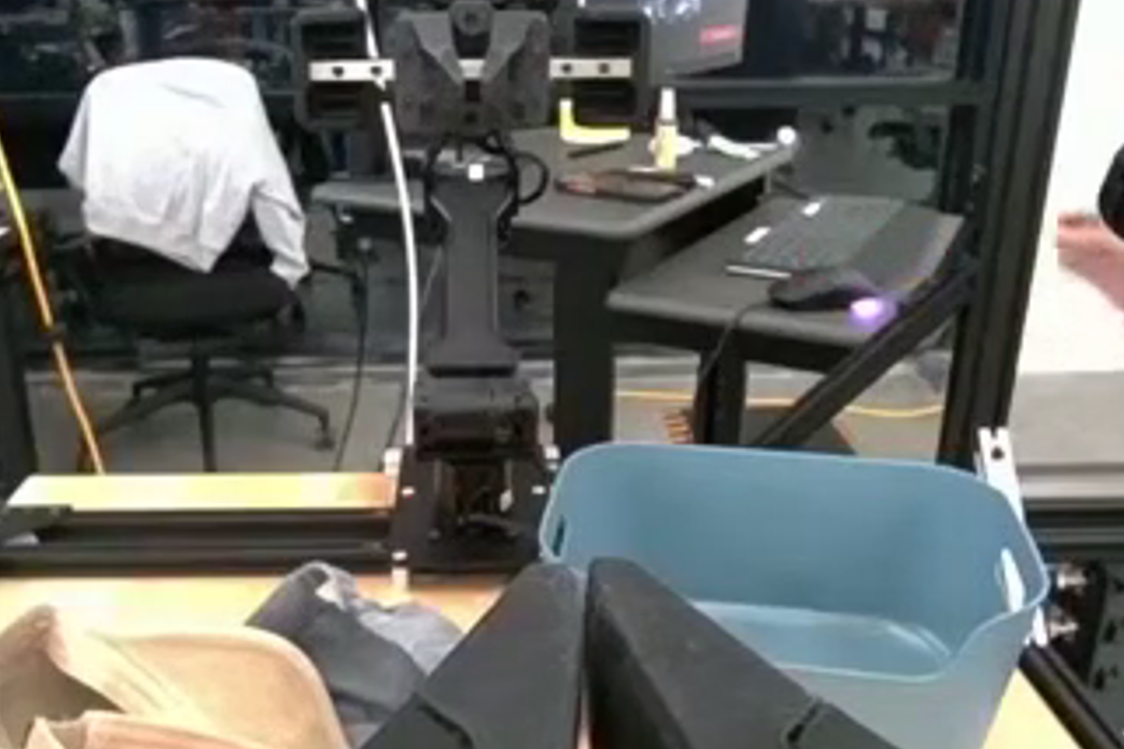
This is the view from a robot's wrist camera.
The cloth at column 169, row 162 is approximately 0.57 meters in width.
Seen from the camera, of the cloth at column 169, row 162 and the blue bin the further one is the cloth.
